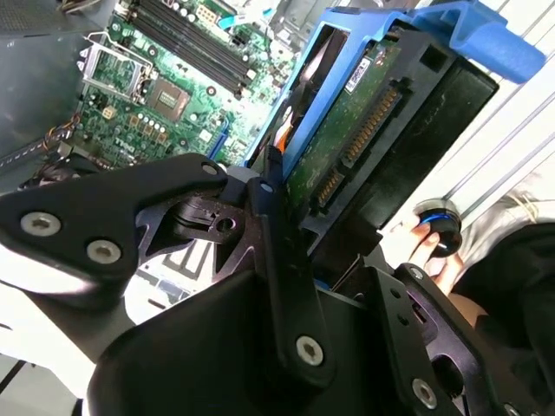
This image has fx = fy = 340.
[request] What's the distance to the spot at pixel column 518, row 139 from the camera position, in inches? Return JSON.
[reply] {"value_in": 16.1}
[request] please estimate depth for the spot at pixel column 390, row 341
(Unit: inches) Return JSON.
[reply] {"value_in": 3.2}
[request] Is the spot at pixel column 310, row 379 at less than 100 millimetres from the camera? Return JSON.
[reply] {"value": true}
